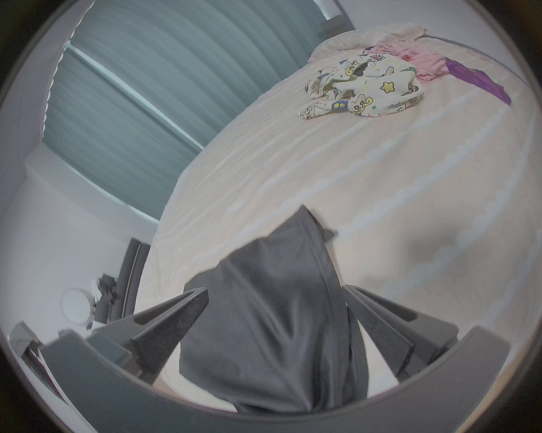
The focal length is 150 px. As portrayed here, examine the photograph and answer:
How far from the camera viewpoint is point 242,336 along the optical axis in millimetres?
144

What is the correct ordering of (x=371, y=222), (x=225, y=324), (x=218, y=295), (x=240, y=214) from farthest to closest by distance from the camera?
(x=240, y=214) → (x=218, y=295) → (x=225, y=324) → (x=371, y=222)

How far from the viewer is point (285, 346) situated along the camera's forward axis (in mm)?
114

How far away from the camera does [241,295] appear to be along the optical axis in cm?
17.3

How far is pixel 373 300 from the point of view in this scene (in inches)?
2.55

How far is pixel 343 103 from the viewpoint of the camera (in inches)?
9.06

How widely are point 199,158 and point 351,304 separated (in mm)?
1237

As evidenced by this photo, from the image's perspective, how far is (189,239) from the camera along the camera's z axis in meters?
0.41

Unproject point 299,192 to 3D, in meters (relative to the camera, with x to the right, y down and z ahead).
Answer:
(0.045, -0.039, 0.225)

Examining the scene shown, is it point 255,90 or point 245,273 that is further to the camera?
point 255,90

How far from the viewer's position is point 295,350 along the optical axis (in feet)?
0.35

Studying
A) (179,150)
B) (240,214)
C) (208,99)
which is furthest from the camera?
(179,150)

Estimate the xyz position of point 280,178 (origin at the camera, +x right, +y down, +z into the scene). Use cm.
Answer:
(1.9, -7.1, 26.9)

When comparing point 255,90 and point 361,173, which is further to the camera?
point 255,90

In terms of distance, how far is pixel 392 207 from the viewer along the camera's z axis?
131 millimetres

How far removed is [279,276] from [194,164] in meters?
1.17

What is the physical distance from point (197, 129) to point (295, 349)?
1754 mm

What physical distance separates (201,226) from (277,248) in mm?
295

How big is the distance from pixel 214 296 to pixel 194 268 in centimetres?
14.6

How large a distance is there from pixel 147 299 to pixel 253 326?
647mm

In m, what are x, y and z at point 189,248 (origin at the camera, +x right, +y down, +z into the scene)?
(-0.233, 0.090, 0.382)

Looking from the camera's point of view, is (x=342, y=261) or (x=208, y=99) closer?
(x=342, y=261)

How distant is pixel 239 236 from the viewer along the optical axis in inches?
10.47
